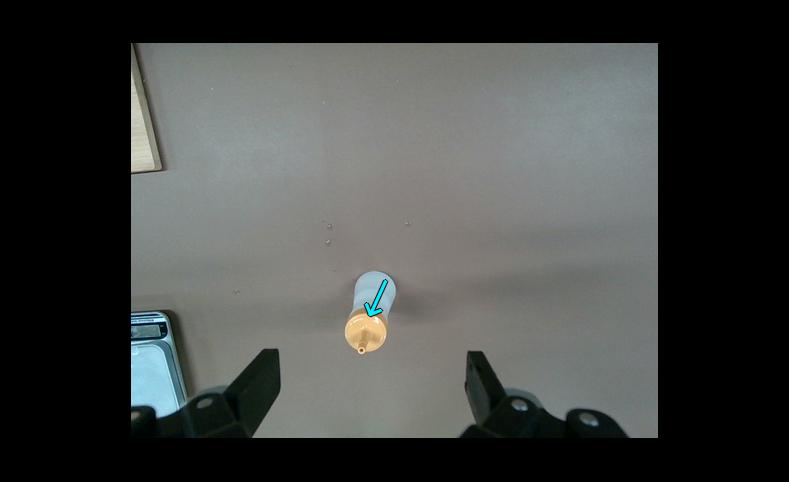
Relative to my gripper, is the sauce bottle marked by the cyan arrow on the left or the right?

left

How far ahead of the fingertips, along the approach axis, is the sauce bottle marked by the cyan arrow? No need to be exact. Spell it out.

twenty-three centimetres

